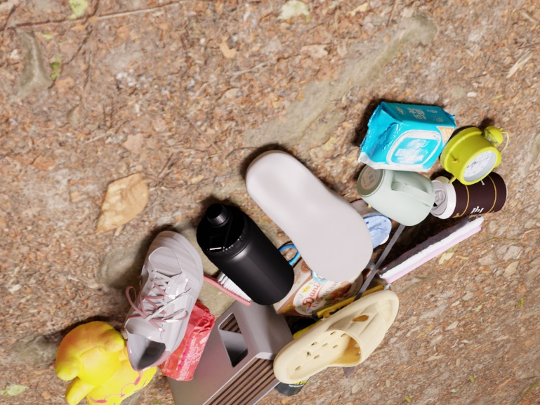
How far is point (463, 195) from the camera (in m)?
1.06
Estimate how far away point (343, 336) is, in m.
1.07
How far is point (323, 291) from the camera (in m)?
1.14
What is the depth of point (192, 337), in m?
1.05
